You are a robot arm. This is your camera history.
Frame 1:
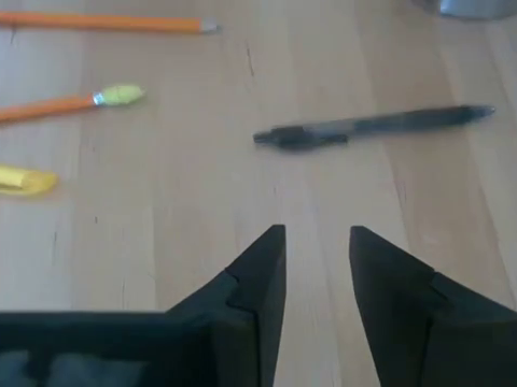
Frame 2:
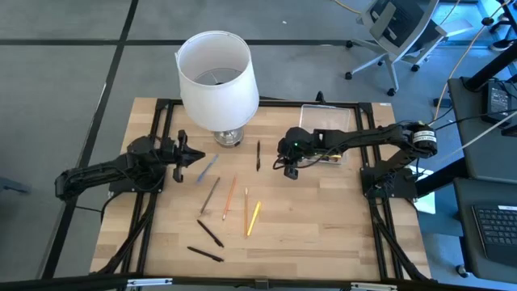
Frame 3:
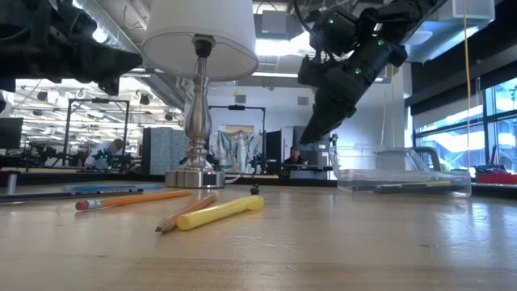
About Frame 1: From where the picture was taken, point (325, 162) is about 19.5 centimeters away.
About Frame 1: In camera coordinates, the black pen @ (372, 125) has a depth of 19.4 centimeters.
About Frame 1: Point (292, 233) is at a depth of 18.6 centimeters.
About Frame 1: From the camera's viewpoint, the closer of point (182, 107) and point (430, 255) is point (430, 255).
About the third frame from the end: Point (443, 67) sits 20.3 centimeters from the camera.
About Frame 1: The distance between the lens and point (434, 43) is 20.9 centimeters.
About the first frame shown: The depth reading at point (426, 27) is 21.3 centimeters.
